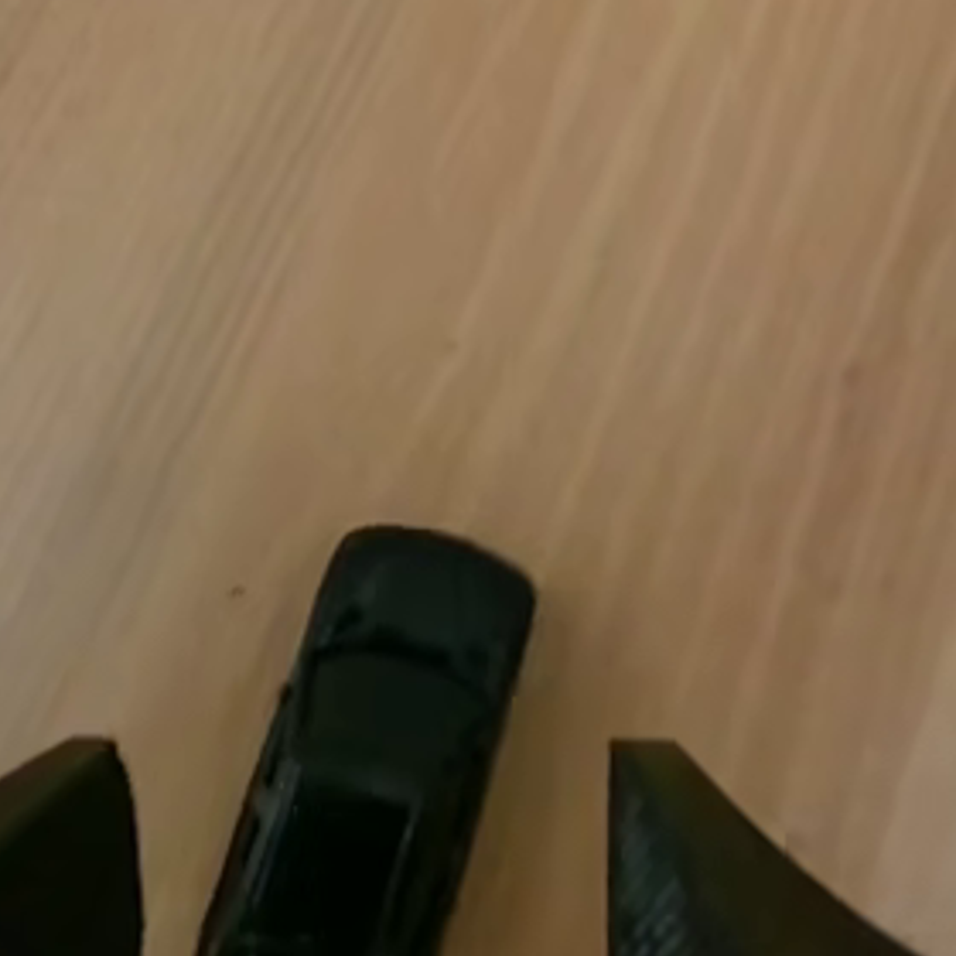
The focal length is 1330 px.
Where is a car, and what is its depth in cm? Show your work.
Position in the image: (332, 899)
Endpoints: (250, 782), (470, 845)
Apparent span = √((470 − 250)² + (845 − 782)²) = 229 px
Actual span ≈ 2.7 cm
Distance from the camera = focal length × actual span / apparent span = 1330 × 2.7 / 229 = 15.7 cm
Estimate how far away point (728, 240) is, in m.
0.20
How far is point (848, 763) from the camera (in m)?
0.18
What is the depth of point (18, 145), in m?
0.20
